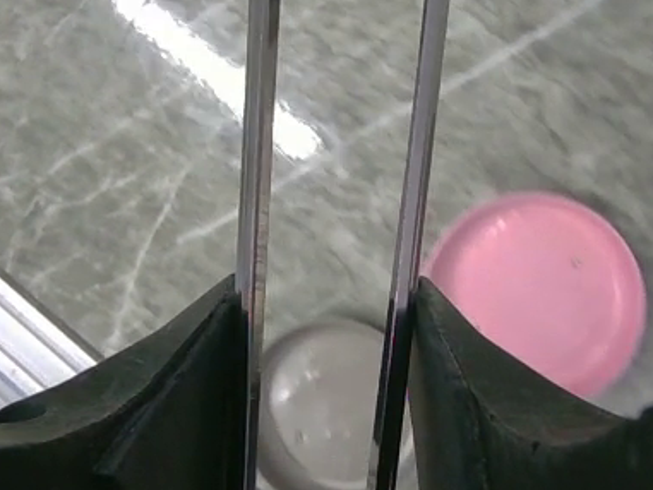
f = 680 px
In the photo, the pink lid located at 537,285 is found to the right of the gripper.
The horizontal offset in the image from the tool tip to the grey lid located at 314,413 is 0.018m left.
The approach depth from the fingertips to the pink lid located at 537,285 is about 0.120m.
The gripper's remaining advance to be level with the grey lid located at 314,413 is 0.088m.
